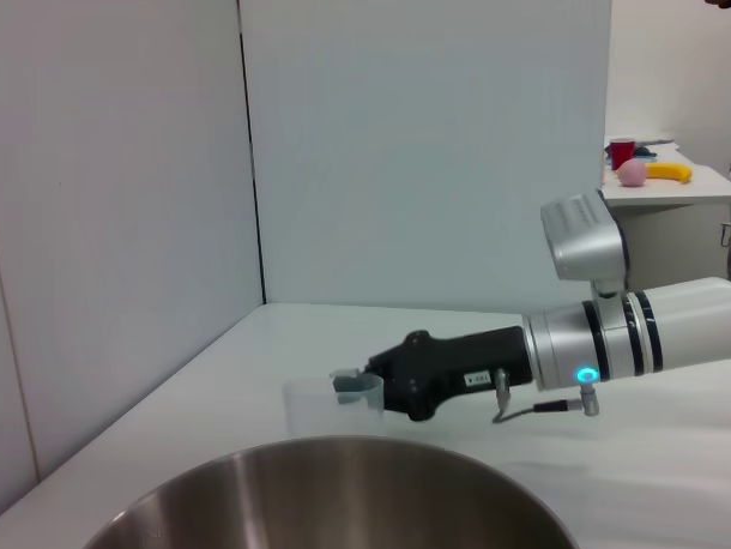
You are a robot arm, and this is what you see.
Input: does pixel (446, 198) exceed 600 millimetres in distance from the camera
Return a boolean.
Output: true
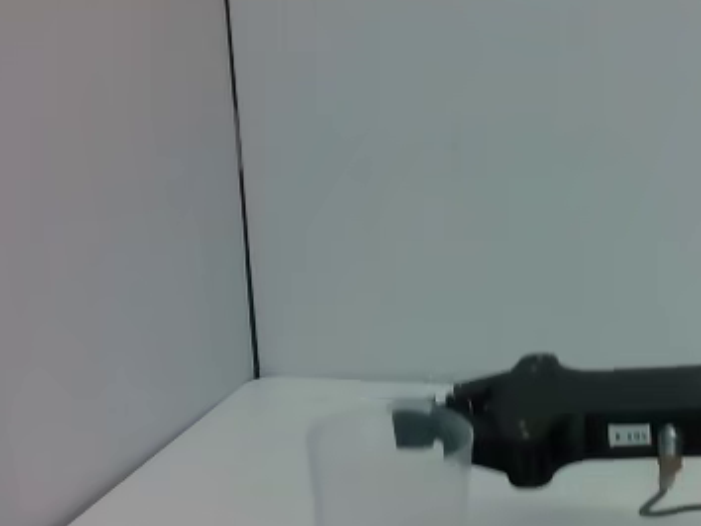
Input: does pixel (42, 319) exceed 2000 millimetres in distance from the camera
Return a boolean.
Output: false
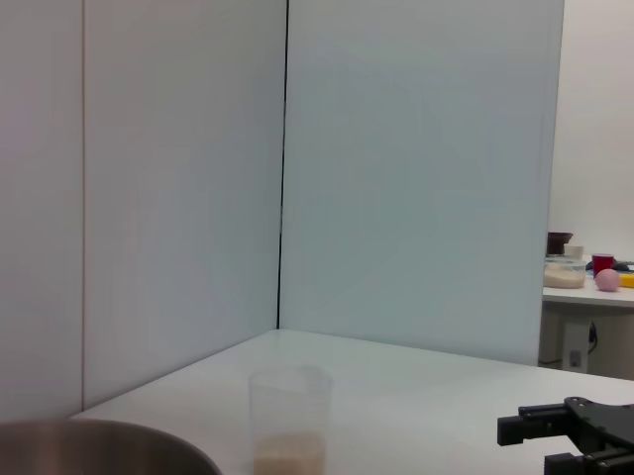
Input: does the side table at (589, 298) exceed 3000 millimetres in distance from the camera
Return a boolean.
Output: false
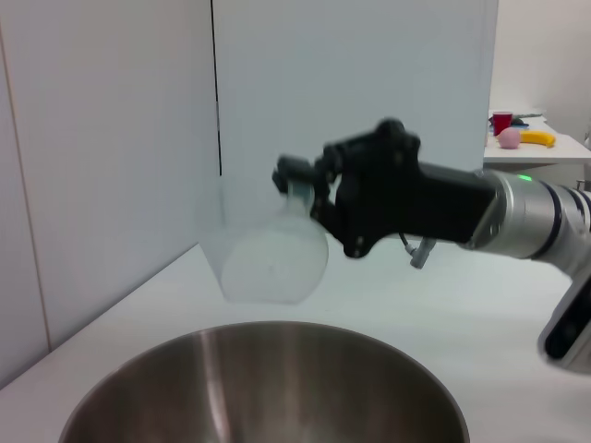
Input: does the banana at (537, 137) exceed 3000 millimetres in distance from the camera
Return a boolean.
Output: false
